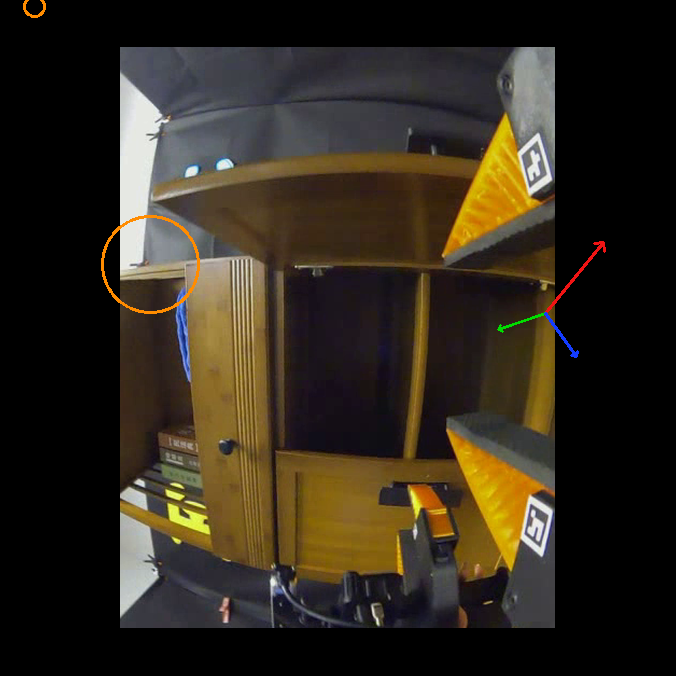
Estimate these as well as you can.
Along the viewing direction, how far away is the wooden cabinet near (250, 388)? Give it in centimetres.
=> The camera is 48.9 centimetres from the wooden cabinet near (250, 388).
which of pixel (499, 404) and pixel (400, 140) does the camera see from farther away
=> I think pixel (400, 140).
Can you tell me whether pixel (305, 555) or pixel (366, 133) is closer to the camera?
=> It's pixel (305, 555).
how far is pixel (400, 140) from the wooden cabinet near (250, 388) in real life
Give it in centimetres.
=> Best guess: 93.6 centimetres.
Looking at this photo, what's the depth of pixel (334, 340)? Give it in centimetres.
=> 83.5 centimetres or so.
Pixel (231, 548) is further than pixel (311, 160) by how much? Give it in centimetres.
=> 38.4 centimetres farther.
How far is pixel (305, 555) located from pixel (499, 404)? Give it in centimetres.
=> It's about 56.3 centimetres.
